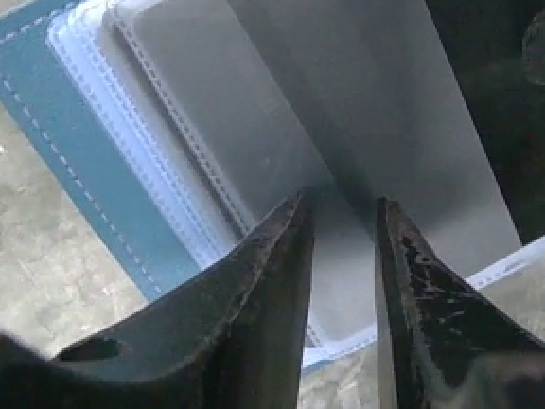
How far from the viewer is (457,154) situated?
149mm

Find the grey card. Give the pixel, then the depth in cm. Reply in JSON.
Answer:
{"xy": [354, 67], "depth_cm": 13.8}

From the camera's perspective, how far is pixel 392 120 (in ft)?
0.472

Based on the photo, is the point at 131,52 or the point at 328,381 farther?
the point at 328,381

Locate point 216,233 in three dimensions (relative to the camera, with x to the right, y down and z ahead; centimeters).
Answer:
(-1.2, 0.6, 16.4)

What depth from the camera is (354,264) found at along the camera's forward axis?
0.530 feet

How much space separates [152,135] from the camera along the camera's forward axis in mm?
152

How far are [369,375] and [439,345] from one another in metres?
0.120

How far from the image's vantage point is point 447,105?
14.3 centimetres

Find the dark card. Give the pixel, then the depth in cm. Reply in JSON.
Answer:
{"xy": [498, 10], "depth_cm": 13.6}

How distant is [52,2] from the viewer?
141 mm

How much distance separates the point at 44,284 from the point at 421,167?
0.085m

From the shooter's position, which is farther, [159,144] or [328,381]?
[328,381]

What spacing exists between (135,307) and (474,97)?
8.9cm

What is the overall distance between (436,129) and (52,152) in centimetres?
7.7

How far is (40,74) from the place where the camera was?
0.147 metres

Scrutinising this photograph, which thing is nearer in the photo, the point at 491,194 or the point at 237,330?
the point at 237,330

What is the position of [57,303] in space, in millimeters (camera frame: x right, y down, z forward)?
(-46, 21, 173)

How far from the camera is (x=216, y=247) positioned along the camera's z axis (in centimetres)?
16.6
